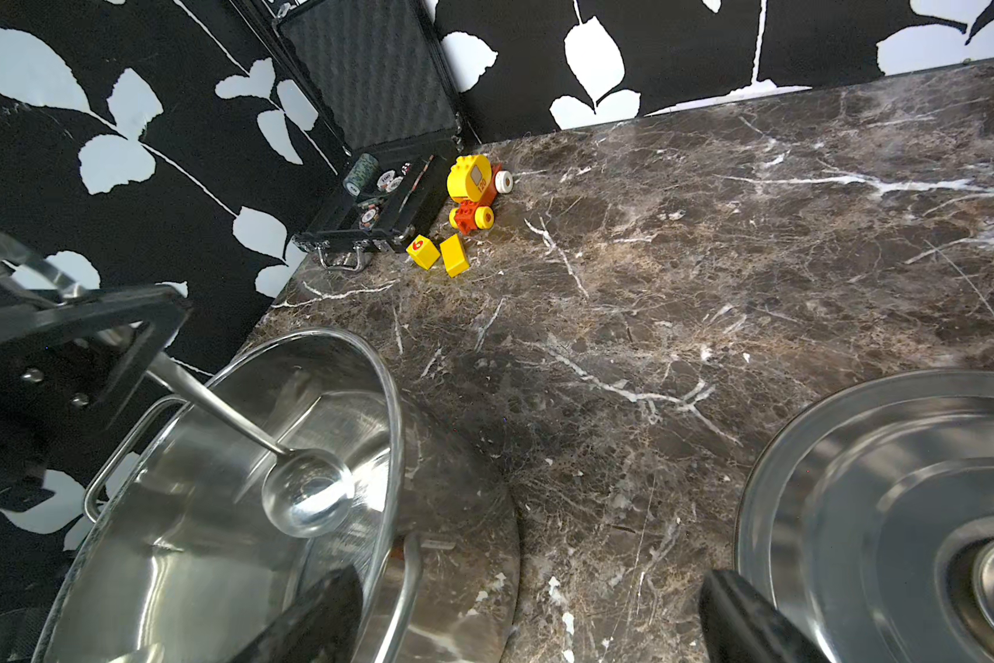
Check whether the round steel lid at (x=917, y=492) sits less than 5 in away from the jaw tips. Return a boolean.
False
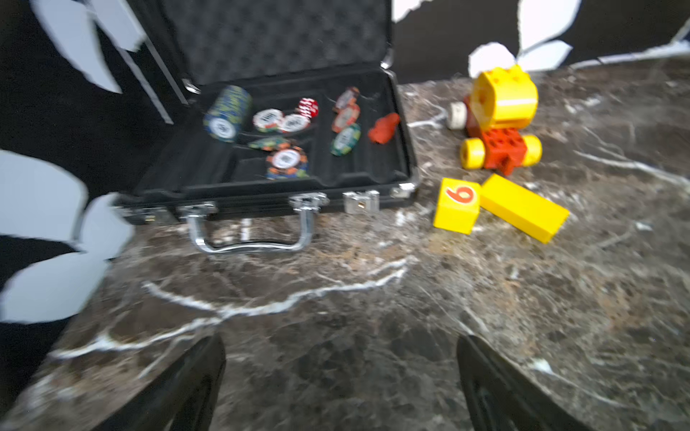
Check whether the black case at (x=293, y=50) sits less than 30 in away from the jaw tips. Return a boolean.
True
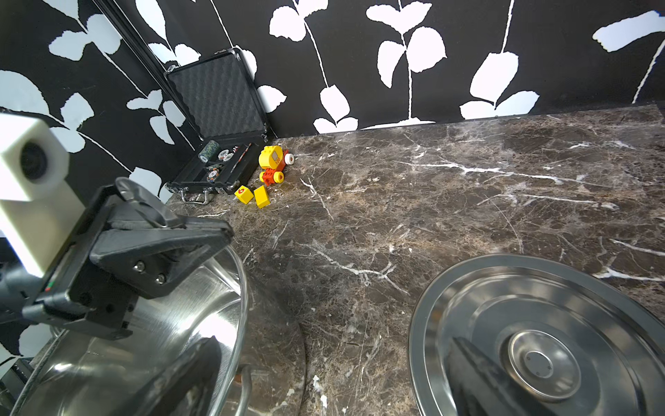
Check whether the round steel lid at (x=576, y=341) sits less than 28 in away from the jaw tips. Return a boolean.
True
